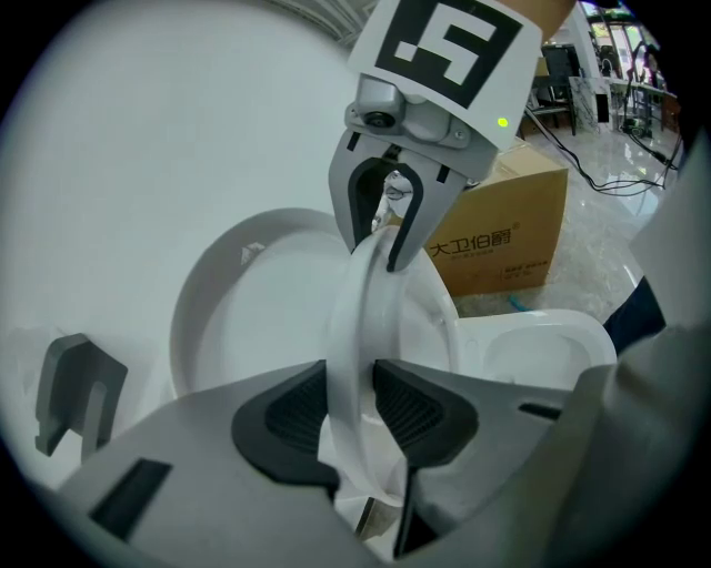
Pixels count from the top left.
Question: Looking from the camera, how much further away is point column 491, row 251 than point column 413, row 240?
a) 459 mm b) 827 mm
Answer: a

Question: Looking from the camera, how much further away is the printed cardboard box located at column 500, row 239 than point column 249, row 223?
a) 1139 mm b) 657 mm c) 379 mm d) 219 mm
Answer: c

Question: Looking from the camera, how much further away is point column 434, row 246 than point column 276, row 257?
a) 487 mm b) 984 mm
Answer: a

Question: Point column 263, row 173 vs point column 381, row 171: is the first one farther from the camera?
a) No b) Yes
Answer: b

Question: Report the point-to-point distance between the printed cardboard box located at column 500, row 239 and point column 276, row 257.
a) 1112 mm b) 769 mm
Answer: b

